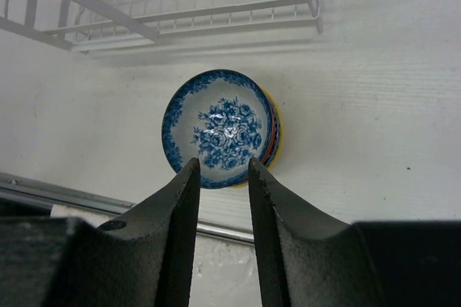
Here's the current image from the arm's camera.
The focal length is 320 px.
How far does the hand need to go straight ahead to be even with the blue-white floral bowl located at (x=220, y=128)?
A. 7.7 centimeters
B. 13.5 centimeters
B
